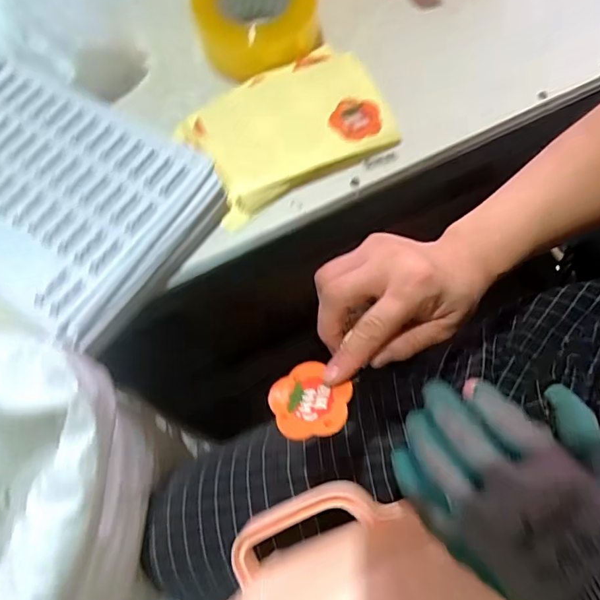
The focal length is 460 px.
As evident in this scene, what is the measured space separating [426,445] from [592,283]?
26.4 centimetres

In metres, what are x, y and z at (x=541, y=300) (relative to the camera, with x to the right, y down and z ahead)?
(0.230, 0.001, 0.427)

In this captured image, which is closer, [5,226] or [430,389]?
[430,389]

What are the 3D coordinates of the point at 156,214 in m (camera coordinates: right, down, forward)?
(-0.132, -0.077, 0.445)

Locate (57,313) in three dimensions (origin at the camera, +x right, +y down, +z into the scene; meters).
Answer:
(-0.204, 0.013, 0.401)

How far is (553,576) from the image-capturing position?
0.727 feet

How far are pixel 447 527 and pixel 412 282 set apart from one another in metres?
0.149

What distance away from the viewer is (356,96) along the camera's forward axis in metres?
0.520

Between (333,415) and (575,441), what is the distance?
146mm

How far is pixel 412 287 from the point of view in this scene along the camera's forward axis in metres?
0.294

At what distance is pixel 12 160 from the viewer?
18.84 inches

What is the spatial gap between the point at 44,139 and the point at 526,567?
547mm

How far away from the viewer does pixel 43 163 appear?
1.552 ft

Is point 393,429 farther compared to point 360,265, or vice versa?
point 393,429

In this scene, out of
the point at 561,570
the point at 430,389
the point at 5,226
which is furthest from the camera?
the point at 5,226

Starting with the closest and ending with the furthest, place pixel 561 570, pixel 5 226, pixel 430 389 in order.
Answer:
pixel 561 570, pixel 430 389, pixel 5 226

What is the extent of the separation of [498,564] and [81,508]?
272 mm

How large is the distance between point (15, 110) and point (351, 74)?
0.356 m

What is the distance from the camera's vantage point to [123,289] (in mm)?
428

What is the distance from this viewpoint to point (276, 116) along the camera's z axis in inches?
20.09

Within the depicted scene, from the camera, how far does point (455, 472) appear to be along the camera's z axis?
0.255 m

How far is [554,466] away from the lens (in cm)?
23.5
